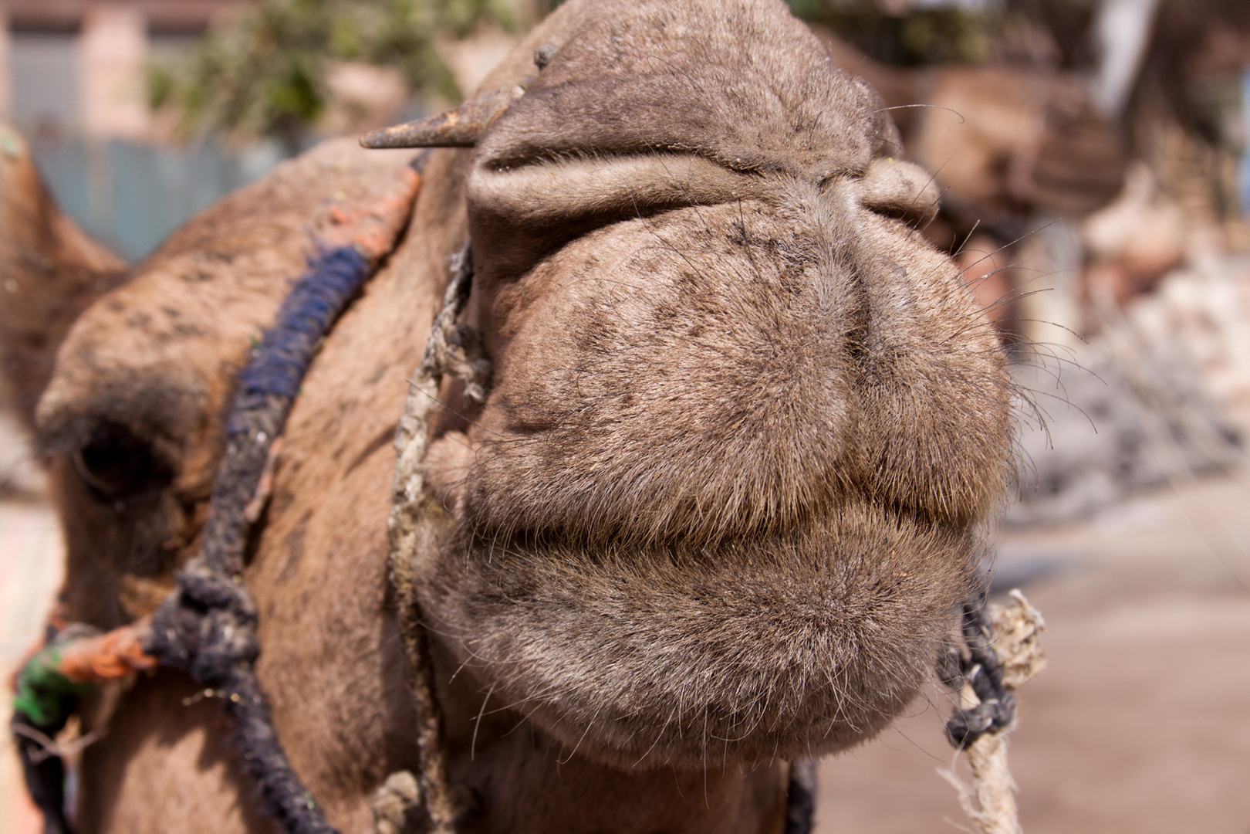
### Estimate the camera's range to the rope knot located at (205, 625).
I'd say 84.0 cm.

### What's the camera's distance to the point at (849, 198)?
66.2 cm, roughly.

### Which one is closer up, the point at (475, 575) or the point at (333, 397)?
The point at (475, 575) sits closer.

### Where along the depth axis is the point at (23, 366), counting from the camera?
About 103.0 cm.

### How far are the point at (475, 575) and the rope knot located at (205, 625) from each other?
About 20.7 cm apart.

